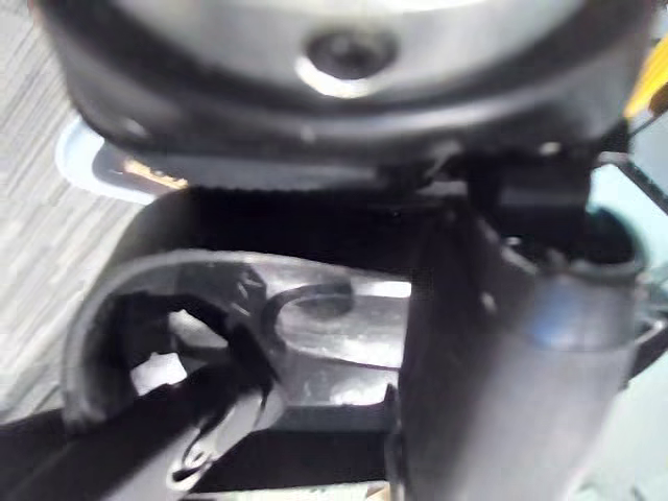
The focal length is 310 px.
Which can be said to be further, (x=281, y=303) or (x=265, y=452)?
(x=265, y=452)

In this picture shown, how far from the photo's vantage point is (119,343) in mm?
88

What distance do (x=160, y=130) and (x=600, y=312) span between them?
6.9 cm

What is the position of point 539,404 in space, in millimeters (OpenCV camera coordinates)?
(30, 21, 49)

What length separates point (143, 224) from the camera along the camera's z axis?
7.4 centimetres

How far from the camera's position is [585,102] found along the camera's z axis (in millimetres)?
44

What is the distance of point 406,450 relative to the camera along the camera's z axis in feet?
0.264

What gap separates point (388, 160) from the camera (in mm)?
49

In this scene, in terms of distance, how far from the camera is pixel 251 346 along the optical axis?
111mm

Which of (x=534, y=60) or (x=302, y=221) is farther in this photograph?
(x=302, y=221)

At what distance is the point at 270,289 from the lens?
3.87 inches

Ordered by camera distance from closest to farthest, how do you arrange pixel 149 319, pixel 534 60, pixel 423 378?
pixel 534 60 → pixel 423 378 → pixel 149 319

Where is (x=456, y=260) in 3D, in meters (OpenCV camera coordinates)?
(0.019, -0.001, 0.055)

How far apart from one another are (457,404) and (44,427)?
0.122 metres

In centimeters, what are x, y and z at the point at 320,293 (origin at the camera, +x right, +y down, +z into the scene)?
(-0.9, 0.9, 10.2)

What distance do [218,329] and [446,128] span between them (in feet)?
0.300

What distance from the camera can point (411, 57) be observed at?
0.134 feet

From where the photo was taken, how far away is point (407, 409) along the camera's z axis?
78mm

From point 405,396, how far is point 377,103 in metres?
0.067

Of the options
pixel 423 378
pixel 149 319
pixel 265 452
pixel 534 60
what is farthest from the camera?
pixel 265 452

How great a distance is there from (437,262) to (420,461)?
0.050m

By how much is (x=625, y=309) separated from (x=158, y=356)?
0.117 m

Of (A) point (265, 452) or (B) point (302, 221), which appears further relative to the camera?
(A) point (265, 452)
